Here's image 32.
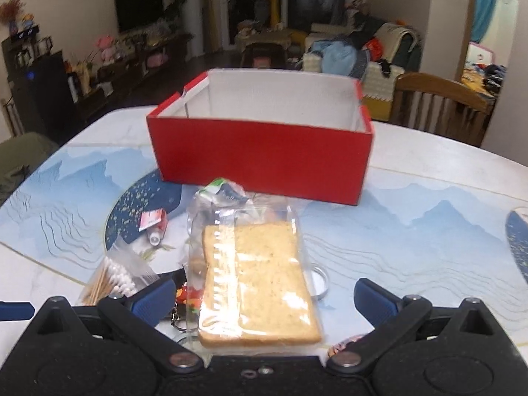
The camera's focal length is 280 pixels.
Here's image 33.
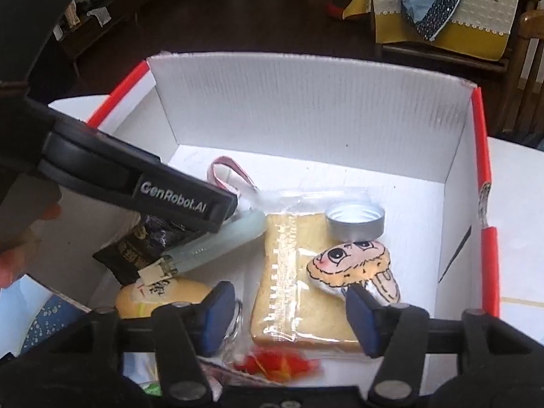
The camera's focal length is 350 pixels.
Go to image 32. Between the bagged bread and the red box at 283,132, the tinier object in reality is the bagged bread.
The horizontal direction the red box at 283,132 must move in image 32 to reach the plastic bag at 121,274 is left.
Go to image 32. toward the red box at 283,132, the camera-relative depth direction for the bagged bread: farther
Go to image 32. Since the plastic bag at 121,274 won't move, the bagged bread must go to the left in the image to meet it.
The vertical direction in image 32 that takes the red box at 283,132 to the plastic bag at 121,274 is down.
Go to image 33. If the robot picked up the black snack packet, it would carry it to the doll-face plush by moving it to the right in the frame.
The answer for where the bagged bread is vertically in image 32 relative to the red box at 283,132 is down.
